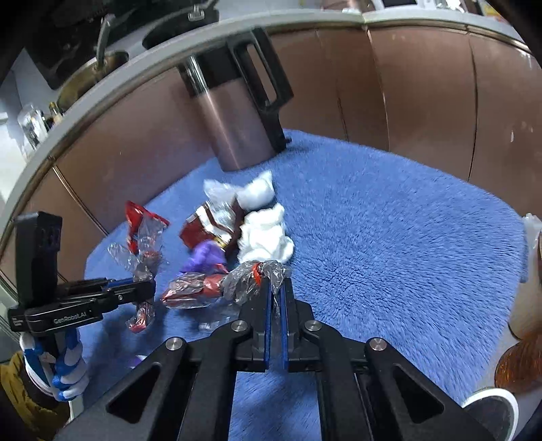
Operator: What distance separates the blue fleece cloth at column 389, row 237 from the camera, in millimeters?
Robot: approx. 168 millimeters
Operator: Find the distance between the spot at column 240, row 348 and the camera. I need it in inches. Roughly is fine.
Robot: approx. 3 inches
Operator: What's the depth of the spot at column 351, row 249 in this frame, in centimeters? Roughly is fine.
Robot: approx. 17 centimeters
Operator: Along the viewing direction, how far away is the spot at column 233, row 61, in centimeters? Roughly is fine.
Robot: approx. 25 centimeters
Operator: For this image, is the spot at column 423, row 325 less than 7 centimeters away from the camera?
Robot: no
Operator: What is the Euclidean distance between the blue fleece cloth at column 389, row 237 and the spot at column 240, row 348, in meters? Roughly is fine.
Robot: approx. 0.16 meters
